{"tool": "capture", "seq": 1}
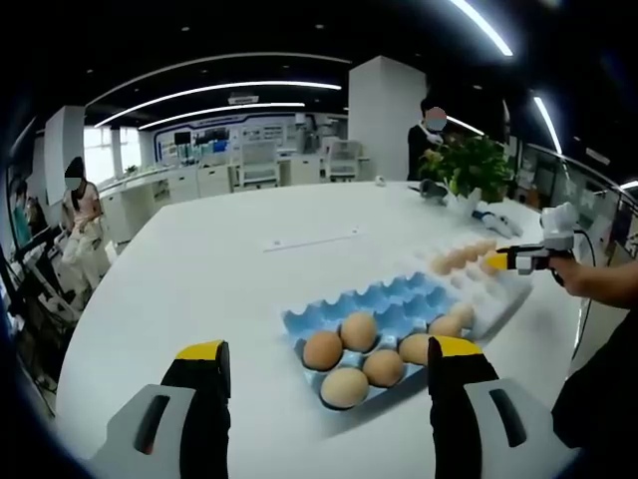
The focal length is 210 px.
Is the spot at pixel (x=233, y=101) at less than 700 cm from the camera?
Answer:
yes
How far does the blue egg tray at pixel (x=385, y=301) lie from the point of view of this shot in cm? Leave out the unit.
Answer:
28.1
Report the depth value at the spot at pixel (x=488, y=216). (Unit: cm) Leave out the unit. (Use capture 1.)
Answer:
60.8
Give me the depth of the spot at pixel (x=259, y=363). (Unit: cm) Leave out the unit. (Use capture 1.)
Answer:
21.0
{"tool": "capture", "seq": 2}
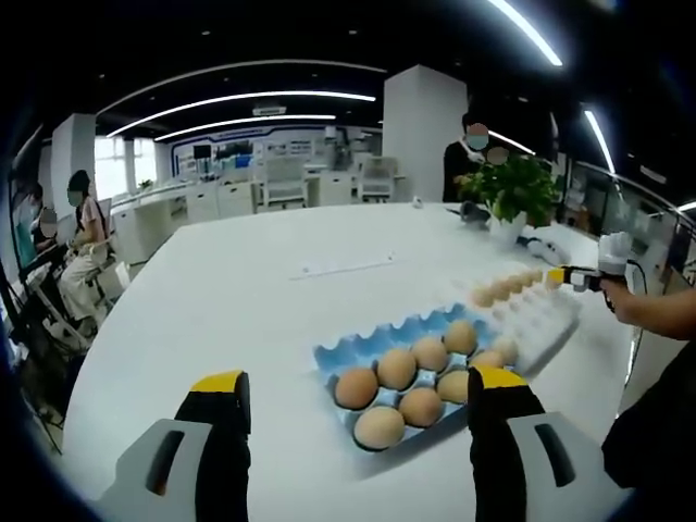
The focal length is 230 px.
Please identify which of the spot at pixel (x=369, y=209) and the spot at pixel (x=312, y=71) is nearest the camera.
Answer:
spot at pixel (x=369, y=209)
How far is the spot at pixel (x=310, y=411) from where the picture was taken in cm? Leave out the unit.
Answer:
20.4
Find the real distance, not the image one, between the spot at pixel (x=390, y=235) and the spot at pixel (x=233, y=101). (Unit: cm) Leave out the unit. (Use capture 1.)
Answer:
646.8
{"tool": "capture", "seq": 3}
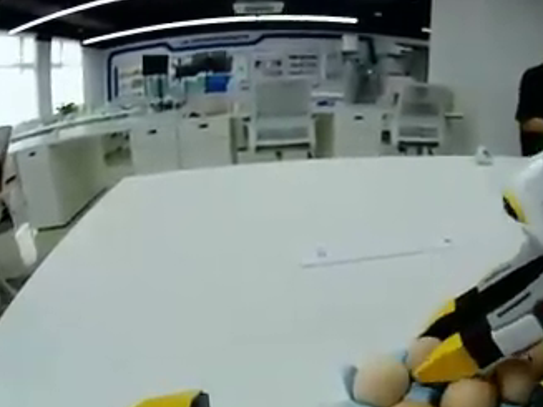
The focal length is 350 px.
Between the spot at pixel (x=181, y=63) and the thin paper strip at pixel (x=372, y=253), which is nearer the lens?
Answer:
thin paper strip at pixel (x=372, y=253)
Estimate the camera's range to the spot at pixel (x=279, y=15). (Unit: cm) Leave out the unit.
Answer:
583.6
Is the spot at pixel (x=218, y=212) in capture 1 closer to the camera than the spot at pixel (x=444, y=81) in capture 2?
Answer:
yes
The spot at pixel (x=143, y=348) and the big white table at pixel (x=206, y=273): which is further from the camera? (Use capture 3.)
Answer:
big white table at pixel (x=206, y=273)
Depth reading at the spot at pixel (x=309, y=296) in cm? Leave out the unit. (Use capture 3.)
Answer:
39.4
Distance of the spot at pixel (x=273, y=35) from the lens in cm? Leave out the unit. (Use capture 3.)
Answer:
610.3
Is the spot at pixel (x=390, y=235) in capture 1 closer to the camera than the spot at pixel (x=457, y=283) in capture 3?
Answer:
no
